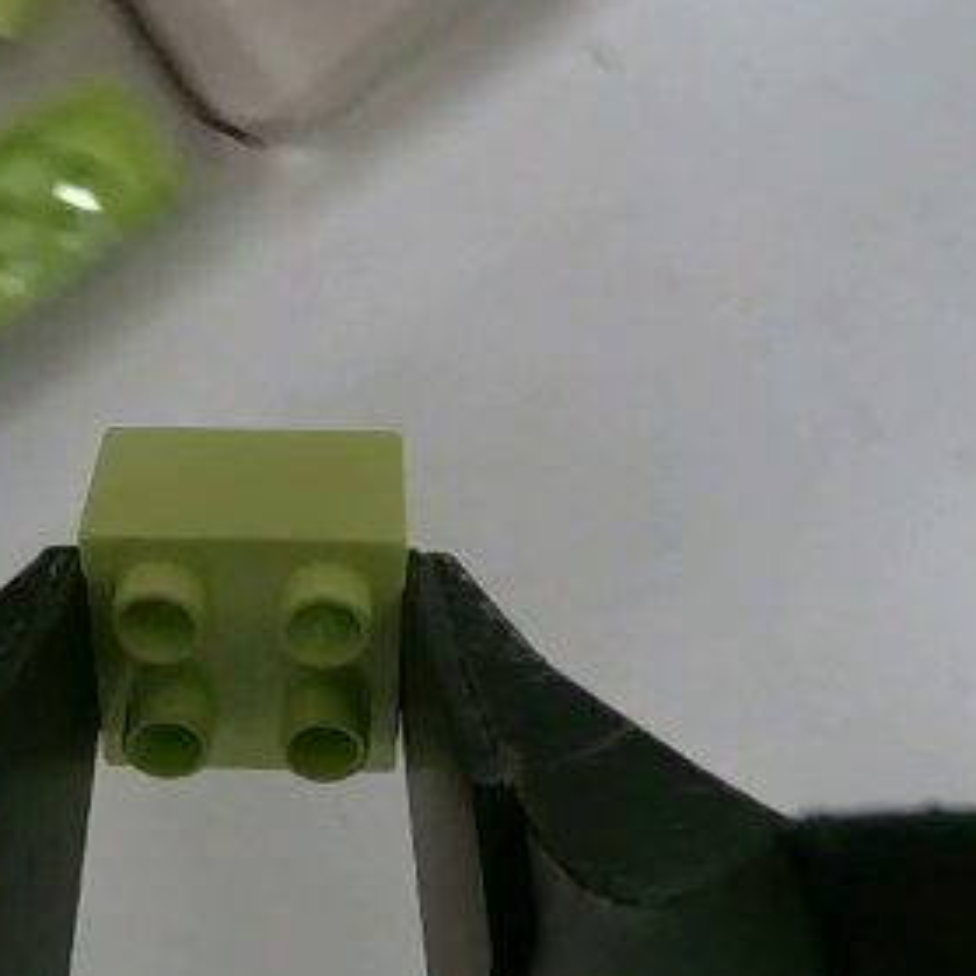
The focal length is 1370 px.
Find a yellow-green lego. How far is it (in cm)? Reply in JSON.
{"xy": [246, 533], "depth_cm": 13.0}
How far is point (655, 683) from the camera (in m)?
0.274
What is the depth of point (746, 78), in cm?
25.1
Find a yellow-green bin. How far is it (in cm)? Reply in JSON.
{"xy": [15, 201], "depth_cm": 25.2}
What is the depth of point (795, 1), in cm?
24.7
